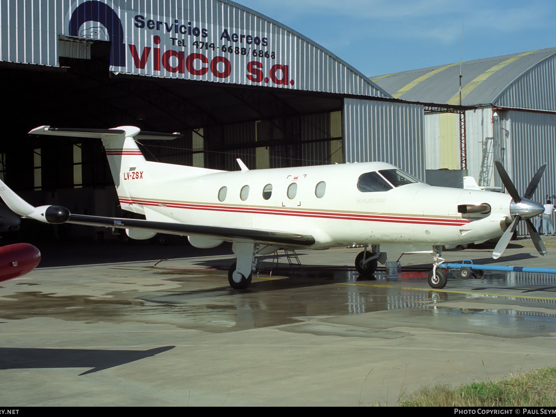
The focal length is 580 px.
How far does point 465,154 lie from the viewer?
31.2 meters

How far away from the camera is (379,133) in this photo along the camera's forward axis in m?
27.2

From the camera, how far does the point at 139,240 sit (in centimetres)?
3602

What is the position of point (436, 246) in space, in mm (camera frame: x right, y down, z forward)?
(3455, 818, 12807)

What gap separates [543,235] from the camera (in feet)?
105

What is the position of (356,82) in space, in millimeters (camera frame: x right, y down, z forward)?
(3555, -5691, 26560)

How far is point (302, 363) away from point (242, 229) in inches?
272

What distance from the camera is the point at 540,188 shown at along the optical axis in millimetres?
32675

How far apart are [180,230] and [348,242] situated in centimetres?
396

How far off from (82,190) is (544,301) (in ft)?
122

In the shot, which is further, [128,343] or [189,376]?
[128,343]

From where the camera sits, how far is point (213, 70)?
2295 cm

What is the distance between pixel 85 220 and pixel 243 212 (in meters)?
4.88

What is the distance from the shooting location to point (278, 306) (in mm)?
10962

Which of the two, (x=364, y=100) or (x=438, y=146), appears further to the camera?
(x=438, y=146)

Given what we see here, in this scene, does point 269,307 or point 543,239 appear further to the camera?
point 543,239

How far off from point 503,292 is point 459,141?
21.1 m

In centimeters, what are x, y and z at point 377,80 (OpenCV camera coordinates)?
(718, -924, 4237)

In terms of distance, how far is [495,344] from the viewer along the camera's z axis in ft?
23.7

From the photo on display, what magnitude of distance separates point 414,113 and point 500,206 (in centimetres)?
1759

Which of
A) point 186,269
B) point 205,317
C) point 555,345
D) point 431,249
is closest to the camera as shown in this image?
point 555,345

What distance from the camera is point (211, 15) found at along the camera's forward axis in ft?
75.3

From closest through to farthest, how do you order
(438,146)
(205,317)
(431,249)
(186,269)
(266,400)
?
(266,400), (205,317), (431,249), (186,269), (438,146)
